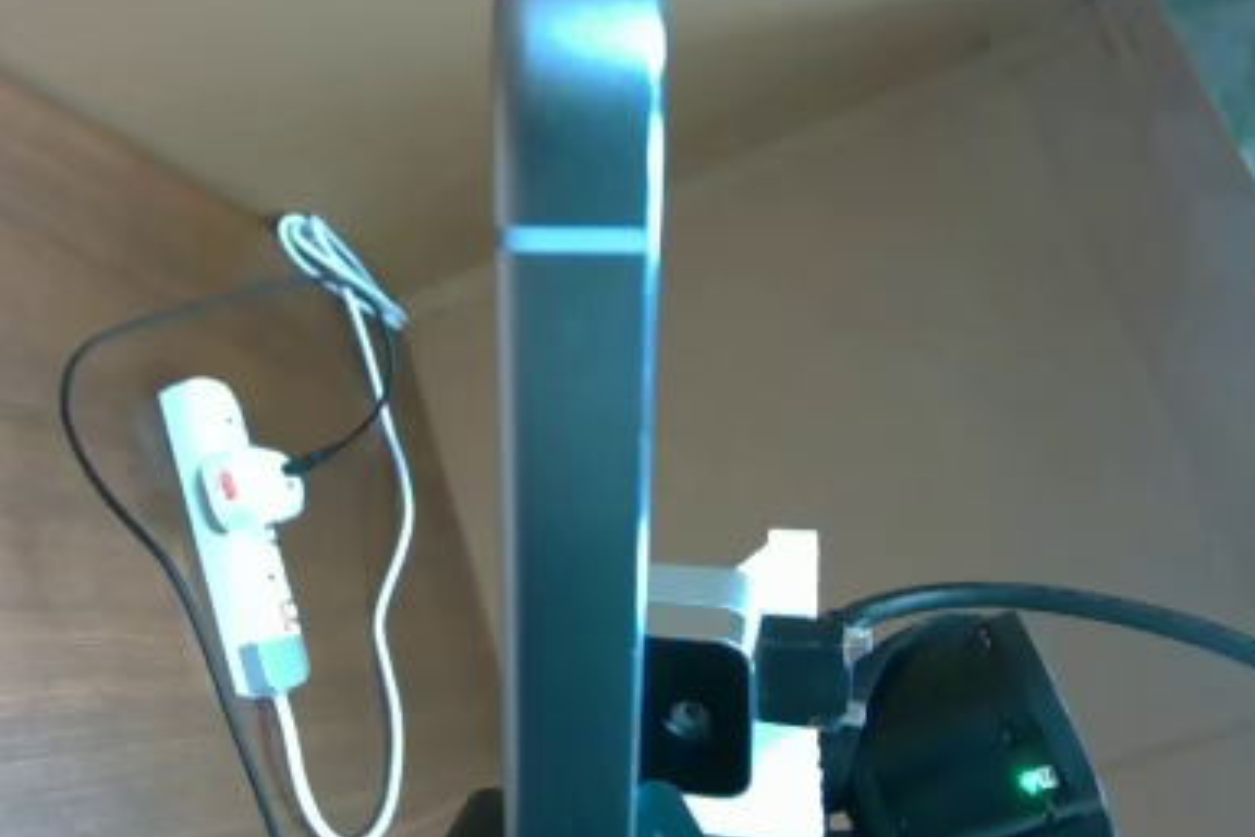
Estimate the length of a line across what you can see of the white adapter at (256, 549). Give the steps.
Actual size ≈ 19.9 cm
Opposite edges: (217, 383), (289, 688)
Size in pixels = √((289 − 217)² + (688 − 383)²) = 313 px
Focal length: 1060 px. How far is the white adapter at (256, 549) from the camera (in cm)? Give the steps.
Distance from the camera = focal length × actual size / size in pixels = 1060 × 19.9 / 313 = 67.4 cm
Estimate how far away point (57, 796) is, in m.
0.488
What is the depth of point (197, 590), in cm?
63.8
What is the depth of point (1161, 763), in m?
0.847
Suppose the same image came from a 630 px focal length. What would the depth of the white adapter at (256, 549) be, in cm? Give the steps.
Distance from the camera = focal length × actual size / size in pixels = 630 × 19.9 / 313 = 40.1 cm
